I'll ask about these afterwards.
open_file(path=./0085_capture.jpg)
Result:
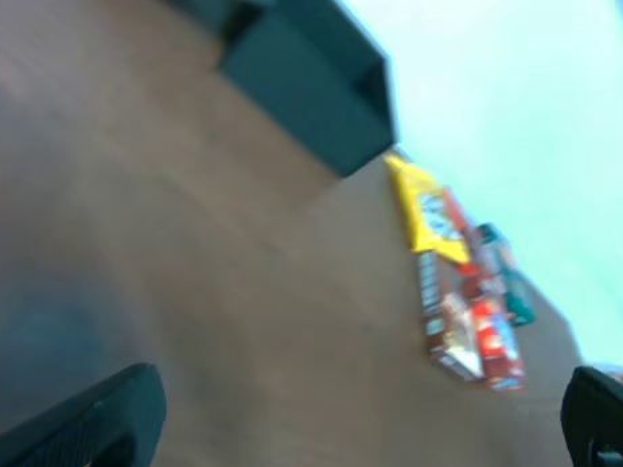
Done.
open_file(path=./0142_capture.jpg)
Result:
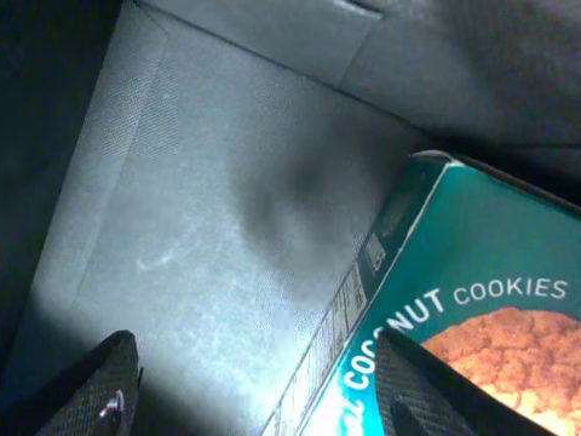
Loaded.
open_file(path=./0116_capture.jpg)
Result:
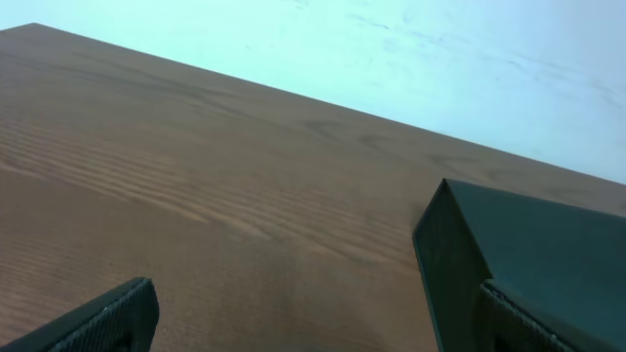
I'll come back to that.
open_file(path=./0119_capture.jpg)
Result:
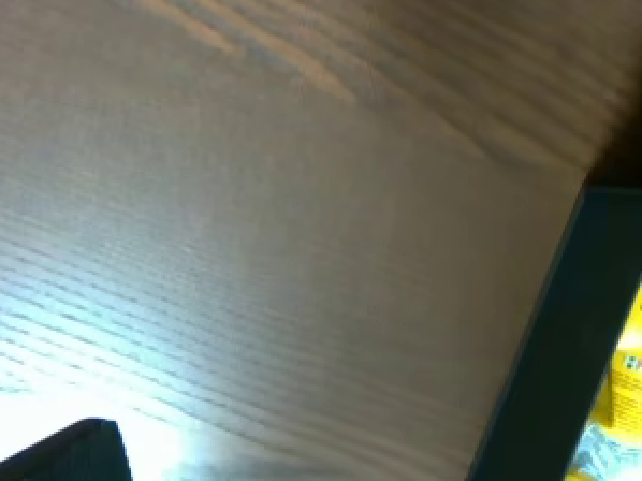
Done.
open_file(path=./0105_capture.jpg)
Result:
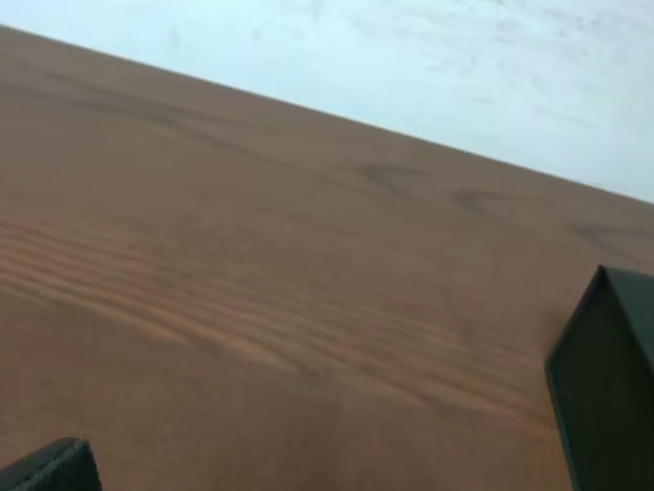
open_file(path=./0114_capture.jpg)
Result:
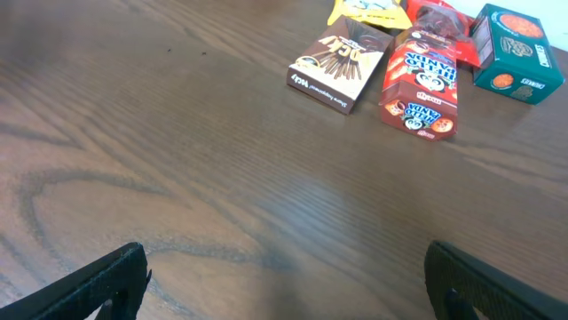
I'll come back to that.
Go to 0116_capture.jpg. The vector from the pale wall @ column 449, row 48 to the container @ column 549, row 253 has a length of 41.2 cm.
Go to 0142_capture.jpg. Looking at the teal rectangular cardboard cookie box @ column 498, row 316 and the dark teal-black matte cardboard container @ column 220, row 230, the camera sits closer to the teal rectangular cardboard cookie box.
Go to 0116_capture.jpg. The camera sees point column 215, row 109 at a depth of 50.3 cm.
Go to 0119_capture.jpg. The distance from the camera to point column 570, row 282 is 35.2 cm.
